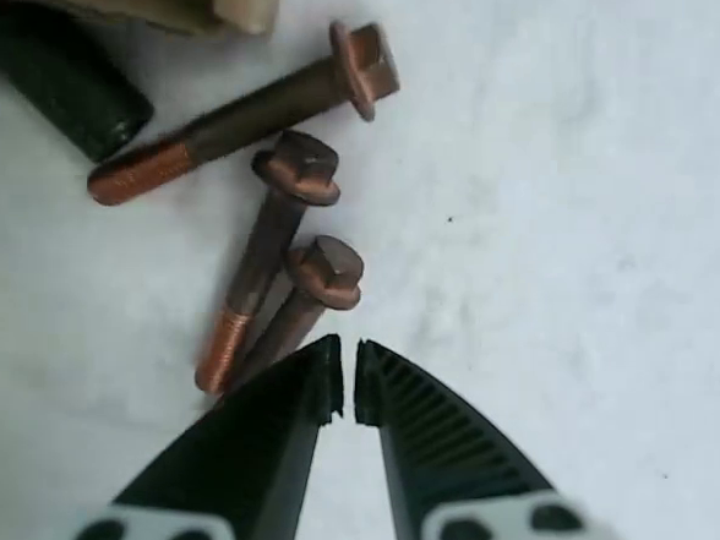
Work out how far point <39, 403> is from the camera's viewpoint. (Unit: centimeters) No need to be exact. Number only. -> 16
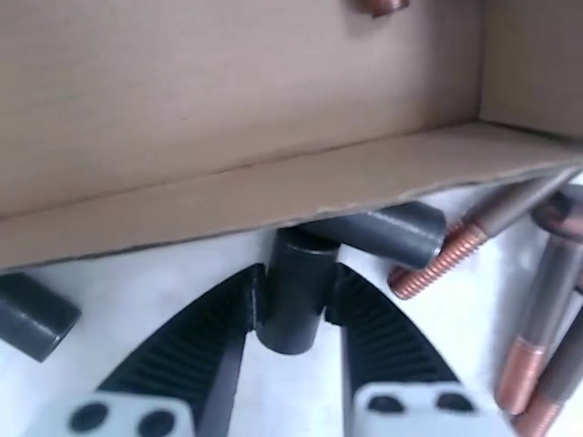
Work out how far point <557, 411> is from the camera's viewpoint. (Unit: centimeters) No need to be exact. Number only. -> 14
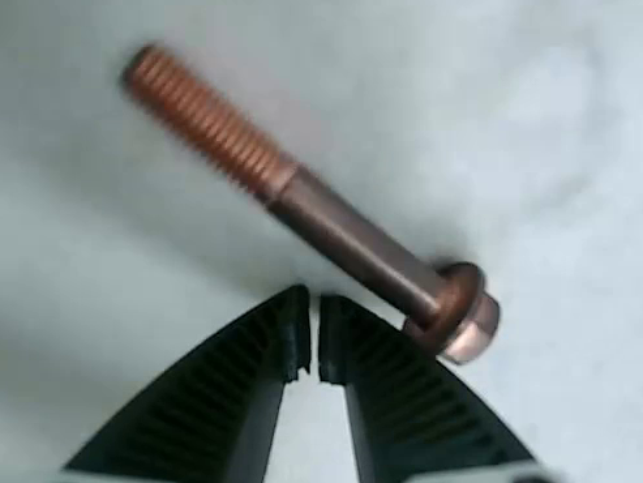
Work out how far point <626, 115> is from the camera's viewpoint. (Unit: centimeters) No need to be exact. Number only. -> 11
